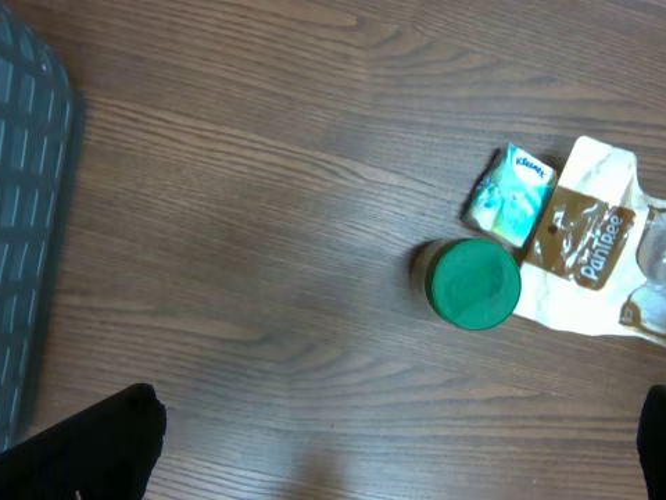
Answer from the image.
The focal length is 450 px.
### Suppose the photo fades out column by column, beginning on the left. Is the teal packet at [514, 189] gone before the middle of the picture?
No.

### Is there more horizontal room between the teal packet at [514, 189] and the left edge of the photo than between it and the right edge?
Yes.

